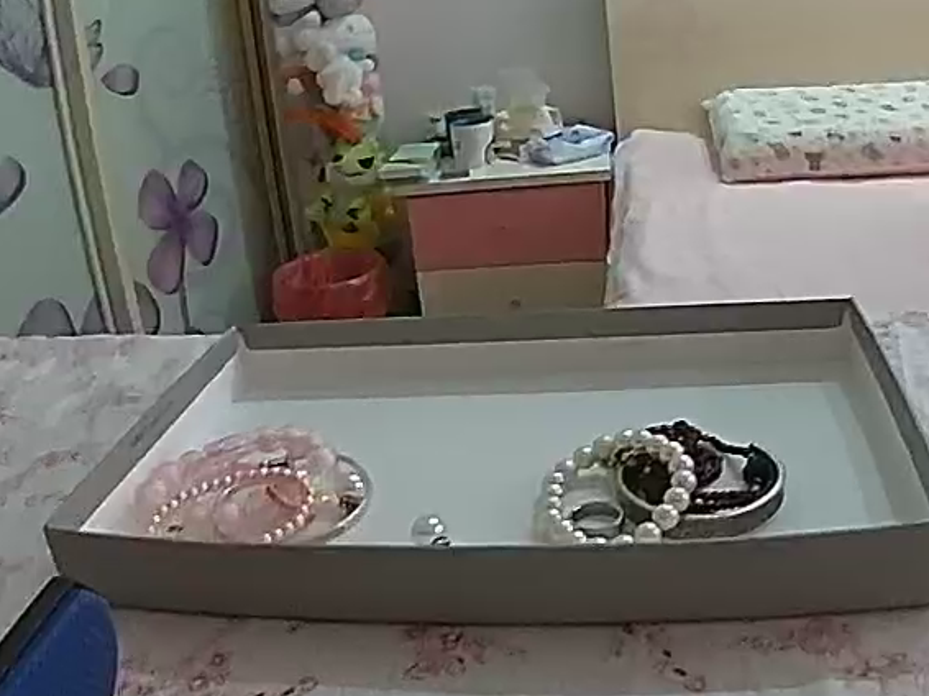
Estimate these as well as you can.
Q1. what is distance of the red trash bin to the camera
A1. The camera is 225.4 cm from the red trash bin.

